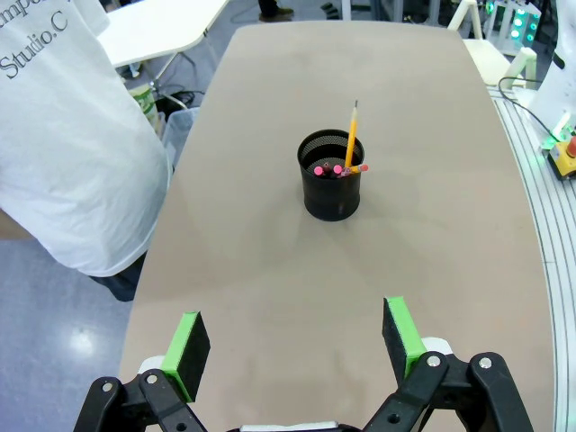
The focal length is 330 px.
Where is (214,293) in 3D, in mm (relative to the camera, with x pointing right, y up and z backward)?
(-102, -98, -429)

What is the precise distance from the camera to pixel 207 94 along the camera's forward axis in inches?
25.19

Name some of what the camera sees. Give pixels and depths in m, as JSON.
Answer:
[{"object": "pen holder", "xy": [332, 175], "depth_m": 0.377}, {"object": "pencil", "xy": [351, 135], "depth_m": 0.375}]

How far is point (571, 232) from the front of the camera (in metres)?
0.522

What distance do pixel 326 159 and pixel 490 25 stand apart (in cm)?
260.0

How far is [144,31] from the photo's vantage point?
911mm

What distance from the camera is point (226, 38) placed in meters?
2.468

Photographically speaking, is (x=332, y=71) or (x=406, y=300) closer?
(x=406, y=300)

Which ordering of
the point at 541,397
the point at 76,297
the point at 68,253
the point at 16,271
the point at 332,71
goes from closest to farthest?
the point at 541,397 < the point at 68,253 < the point at 332,71 < the point at 76,297 < the point at 16,271

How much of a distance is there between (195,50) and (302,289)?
276.5 centimetres

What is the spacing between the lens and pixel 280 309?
1.338 feet

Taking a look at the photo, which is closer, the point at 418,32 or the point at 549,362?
the point at 549,362

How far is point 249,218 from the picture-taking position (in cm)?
48.0

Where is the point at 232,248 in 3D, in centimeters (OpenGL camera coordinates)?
(-8.1, -3.9, -45.9)

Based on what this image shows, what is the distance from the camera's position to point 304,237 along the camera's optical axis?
0.454 m

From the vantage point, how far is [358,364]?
36.1 cm

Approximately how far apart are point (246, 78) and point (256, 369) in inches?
22.26

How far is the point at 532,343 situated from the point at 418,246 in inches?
8.56
